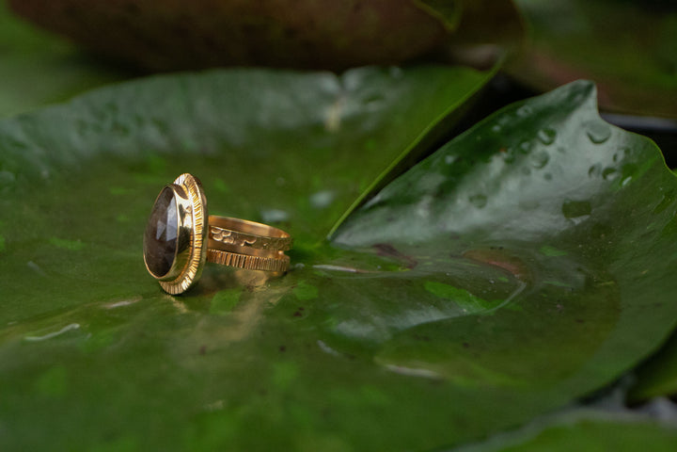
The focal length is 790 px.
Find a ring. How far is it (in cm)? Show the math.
Location: (201, 228)
Endpoints: (147, 230), (288, 256)
Span in pixels = √((288 − 147)² + (256 − 230)²) = 143 px
True span ≈ 2.8 cm
Distance from the camera = focal length × true span / span in pixels = 790 × 2.8 / 143 = 15.5 cm
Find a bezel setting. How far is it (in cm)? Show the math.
Location: (186, 235)
Endpoints: (179, 294), (192, 175)
Span in pixels = √((192 − 179)² + (294 − 175)²) = 120 px
True span ≈ 2.3 cm
Distance from the camera = focal length × true span / span in pixels = 790 × 2.3 / 120 = 15.1 cm
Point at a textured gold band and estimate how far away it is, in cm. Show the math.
Location: (248, 261)
Endpoints: (207, 256), (288, 265)
Span in pixels = √((288 − 207)² + (265 − 256)²) = 81 px
True span ≈ 1.6 cm
Distance from the camera = focal length × true span / span in pixels = 790 × 1.6 / 81 = 15.6 cm
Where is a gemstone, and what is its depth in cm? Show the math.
Location: (162, 234)
Endpoints: (156, 277), (167, 186)
Span in pixels = √((167 − 156)² + (277 − 186)²) = 92 px
True span ≈ 1.8 cm
Distance from the camera = focal length × true span / span in pixels = 790 × 1.8 / 92 = 15.5 cm
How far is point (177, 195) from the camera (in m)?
0.16
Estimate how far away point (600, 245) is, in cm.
14.9
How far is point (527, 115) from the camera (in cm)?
16.6
